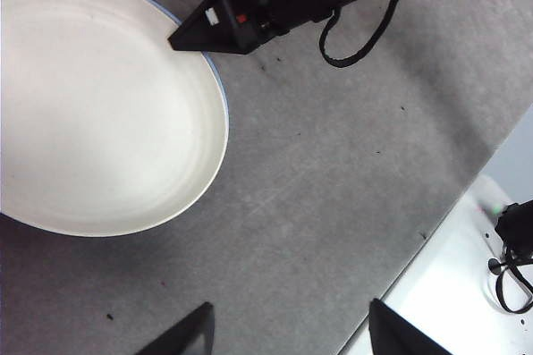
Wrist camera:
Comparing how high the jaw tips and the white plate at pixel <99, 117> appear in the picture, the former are lower.
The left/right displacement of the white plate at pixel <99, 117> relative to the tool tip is 14.8 cm left.
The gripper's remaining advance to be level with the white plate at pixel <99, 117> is 21.1 cm.
